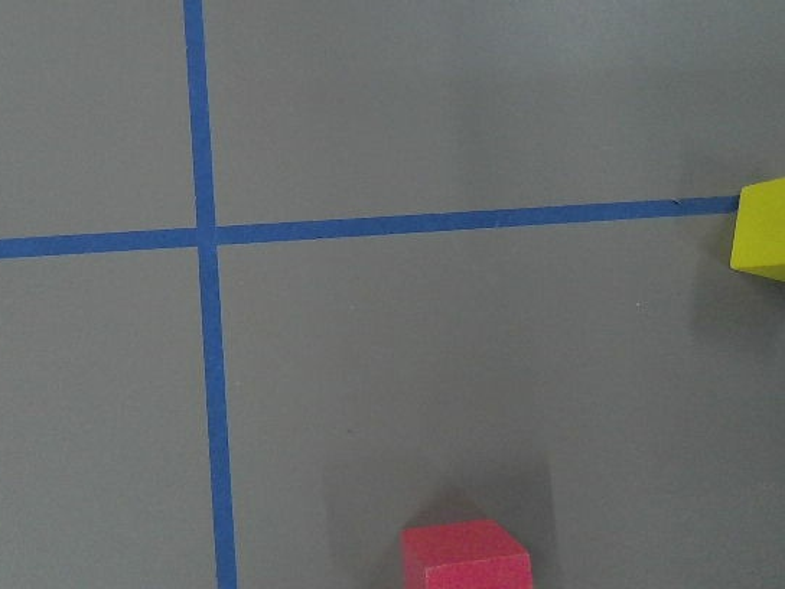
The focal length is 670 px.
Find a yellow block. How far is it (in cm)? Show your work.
Location: (761, 228)
Edge pixels: (758, 184), (758, 275)
Size in pixels = 275 - 184 = 91 px
Real size: about 5.1 cm
Depth = focal length * real size / size in pixels = 670 * 5.1 / 91 = 37.5 cm
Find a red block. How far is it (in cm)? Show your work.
Location: (468, 559)
Edge pixels: (401, 553), (528, 553)
Size in pixels = 528 - 401 = 127 px
Real size: about 6.3 cm
Depth = focal length * real size / size in pixels = 670 * 6.3 / 127 = 33.2 cm
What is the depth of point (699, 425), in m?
0.376
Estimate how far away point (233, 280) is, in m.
0.354
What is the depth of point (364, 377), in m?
0.358
